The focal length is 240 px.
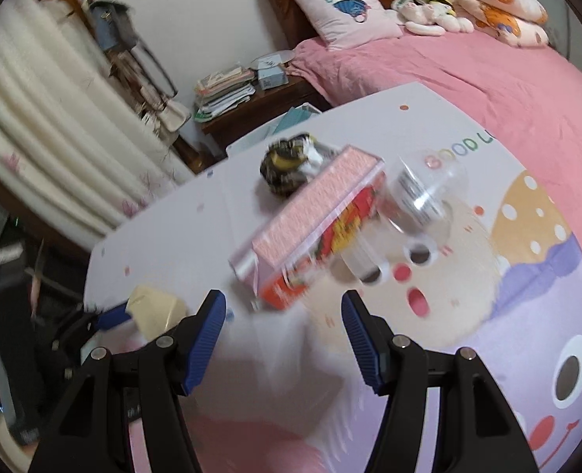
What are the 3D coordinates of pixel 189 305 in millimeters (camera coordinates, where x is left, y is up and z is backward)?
(103, -71, -223)

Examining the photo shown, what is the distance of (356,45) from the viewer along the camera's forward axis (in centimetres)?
74.2

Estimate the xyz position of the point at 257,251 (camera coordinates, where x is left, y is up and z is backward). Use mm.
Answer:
(24, -11, -171)

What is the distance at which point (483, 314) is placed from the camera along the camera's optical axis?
0.12 m

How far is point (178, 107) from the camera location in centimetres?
78.3

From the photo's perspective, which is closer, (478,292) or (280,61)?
(478,292)

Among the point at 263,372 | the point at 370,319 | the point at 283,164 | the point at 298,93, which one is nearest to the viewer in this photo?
the point at 370,319

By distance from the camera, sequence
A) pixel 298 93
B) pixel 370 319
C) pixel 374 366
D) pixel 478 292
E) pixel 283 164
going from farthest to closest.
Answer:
pixel 298 93 > pixel 283 164 > pixel 478 292 > pixel 370 319 > pixel 374 366

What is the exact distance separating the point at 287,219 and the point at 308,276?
0.04 m

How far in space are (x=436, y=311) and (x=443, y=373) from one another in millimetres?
93

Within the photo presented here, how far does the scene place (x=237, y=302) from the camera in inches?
8.11

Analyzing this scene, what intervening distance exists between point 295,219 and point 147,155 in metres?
0.71

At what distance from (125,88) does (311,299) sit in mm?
976

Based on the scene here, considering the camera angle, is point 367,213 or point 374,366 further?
point 367,213

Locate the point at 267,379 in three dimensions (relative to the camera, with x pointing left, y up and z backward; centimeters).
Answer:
(1.8, -11.1, -16.2)

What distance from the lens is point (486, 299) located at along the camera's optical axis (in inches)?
5.09

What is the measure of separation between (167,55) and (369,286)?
1.32 m

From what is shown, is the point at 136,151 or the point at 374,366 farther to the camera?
the point at 136,151

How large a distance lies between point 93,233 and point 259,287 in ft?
1.96

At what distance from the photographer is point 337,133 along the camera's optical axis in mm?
270

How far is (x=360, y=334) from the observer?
0.09 meters

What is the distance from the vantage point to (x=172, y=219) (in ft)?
1.01

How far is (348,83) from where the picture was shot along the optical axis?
645mm
